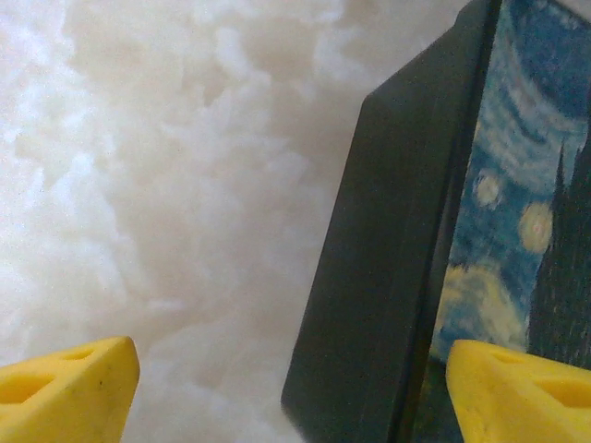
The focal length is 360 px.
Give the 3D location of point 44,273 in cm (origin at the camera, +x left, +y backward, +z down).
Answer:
(9.8, -14.4, 2.0)

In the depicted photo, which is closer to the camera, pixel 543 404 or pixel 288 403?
pixel 543 404

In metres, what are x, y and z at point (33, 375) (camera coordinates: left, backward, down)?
(0.051, -0.072, 0.030)

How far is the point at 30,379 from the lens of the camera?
0.072 metres

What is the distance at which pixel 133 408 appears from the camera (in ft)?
0.490

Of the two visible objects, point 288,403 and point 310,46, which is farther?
point 310,46

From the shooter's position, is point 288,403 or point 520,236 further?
point 288,403

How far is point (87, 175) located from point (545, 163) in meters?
0.170

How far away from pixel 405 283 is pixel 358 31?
152mm

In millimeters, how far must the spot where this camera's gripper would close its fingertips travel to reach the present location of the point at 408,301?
36

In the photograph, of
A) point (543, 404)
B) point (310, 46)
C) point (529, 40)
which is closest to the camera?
point (543, 404)

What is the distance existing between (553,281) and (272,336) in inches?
4.41

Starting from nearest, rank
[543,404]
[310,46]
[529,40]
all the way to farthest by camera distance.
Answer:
[543,404], [529,40], [310,46]

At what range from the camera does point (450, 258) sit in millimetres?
99

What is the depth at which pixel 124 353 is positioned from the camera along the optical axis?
89mm

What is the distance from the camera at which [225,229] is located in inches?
6.56

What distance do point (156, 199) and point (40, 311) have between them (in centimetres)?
6.3

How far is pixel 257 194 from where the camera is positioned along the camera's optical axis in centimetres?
17.2

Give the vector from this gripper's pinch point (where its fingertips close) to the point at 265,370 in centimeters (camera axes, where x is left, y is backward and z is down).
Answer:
(1.2, -7.3, 3.3)

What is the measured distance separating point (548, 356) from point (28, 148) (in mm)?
200

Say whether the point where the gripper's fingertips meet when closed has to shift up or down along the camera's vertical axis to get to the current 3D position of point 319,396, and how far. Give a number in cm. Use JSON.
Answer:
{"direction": "down", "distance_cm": 2.9}

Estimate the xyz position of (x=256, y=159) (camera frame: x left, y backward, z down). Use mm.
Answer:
(16, -174, -31)

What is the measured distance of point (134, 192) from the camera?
156 millimetres

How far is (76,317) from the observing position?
146 mm

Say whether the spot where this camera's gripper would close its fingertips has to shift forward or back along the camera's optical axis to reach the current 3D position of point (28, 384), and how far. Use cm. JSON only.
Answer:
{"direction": "back", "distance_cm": 2.1}

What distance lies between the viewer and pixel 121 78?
0.159 metres

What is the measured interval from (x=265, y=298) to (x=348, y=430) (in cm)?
7.3
